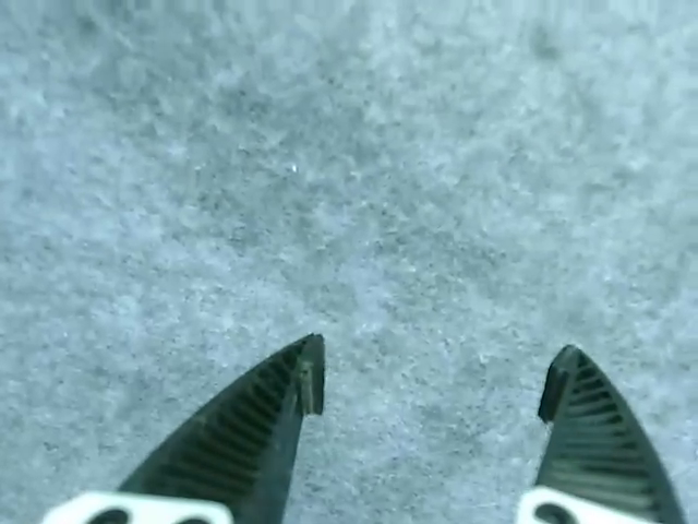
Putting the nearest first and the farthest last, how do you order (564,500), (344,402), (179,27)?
(564,500) → (179,27) → (344,402)

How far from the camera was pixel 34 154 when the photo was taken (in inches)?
5.09

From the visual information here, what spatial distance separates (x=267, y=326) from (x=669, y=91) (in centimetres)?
12.7

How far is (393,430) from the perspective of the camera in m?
0.156

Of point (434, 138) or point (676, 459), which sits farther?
point (676, 459)

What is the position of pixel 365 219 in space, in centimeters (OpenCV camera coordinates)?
(0.2, -1.2, 13.6)

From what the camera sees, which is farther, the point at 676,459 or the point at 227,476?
the point at 676,459

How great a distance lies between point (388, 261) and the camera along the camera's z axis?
0.140 meters

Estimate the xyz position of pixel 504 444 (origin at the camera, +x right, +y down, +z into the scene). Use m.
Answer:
(0.046, 0.058, 0.159)

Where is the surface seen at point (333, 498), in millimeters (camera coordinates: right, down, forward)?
(-9, 77, 162)

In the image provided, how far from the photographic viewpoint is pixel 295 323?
14.4 cm

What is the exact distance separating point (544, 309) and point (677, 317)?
0.135ft

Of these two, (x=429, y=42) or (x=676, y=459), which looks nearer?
(x=429, y=42)

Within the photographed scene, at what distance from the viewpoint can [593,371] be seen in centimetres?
11.1

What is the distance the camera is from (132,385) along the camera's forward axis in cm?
14.8

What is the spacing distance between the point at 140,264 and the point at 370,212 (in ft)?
0.216

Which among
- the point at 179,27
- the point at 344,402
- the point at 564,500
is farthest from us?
the point at 344,402

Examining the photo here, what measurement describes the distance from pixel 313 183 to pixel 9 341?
101 mm

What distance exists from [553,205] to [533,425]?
0.231ft

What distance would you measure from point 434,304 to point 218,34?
0.300 ft

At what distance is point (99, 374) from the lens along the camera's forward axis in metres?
0.147

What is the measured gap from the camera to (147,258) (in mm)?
137

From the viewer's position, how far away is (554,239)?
139 millimetres
